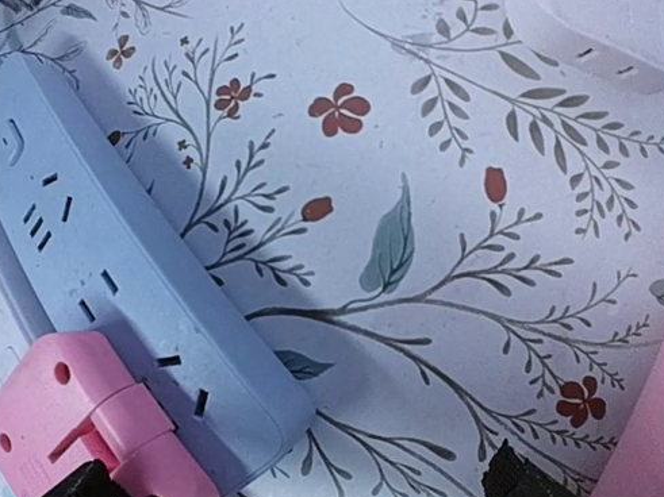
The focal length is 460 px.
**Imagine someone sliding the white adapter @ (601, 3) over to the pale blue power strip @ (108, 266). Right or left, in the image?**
Left.

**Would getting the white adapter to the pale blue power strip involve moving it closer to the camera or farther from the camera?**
Farther.

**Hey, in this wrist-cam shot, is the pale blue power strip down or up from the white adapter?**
Down.

